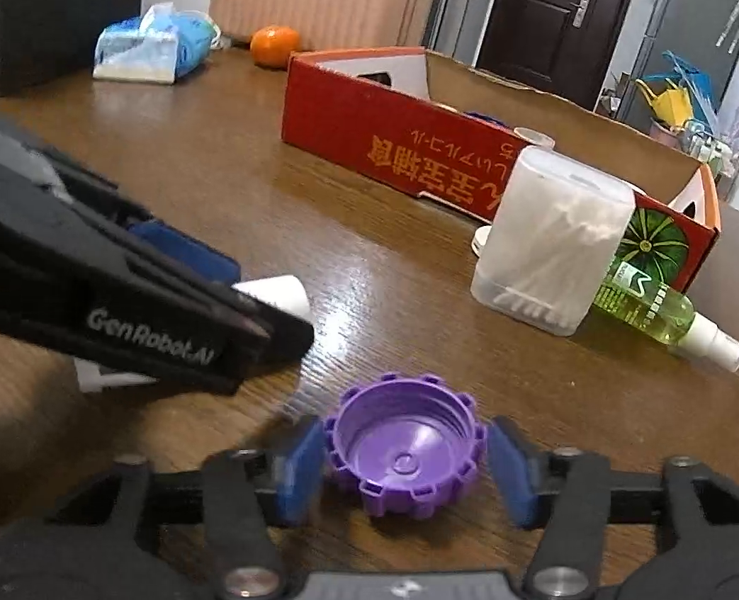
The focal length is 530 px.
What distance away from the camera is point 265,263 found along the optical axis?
26.6 cm

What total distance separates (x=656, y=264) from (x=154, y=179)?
321 mm

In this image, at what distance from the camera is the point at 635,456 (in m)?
0.201

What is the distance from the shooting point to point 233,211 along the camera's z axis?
304mm

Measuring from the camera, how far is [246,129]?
1.366ft

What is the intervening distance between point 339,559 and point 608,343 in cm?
19.4

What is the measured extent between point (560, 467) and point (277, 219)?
0.798 ft

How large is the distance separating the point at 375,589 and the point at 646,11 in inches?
190.99

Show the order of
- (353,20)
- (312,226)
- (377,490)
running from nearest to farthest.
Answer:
(377,490), (312,226), (353,20)

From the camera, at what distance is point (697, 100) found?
202.7 centimetres

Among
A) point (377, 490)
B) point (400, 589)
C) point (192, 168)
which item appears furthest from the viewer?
point (192, 168)

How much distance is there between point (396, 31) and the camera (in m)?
0.621

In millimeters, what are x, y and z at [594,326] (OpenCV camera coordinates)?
(126, 15, 278)

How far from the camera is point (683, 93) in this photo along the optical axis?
2119mm

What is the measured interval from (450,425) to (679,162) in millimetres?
422

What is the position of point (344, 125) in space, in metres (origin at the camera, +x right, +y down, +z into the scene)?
(-0.019, -0.124, 0.363)

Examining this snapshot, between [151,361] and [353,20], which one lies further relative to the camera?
[353,20]

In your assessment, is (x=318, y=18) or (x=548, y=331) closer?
(x=548, y=331)

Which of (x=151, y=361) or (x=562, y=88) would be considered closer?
(x=151, y=361)

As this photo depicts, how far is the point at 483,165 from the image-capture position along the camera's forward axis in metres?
0.320

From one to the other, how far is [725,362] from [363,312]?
8.20 inches

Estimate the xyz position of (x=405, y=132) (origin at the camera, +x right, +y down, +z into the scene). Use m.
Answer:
(0.023, -0.112, 0.338)

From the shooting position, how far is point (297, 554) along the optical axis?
0.145 m
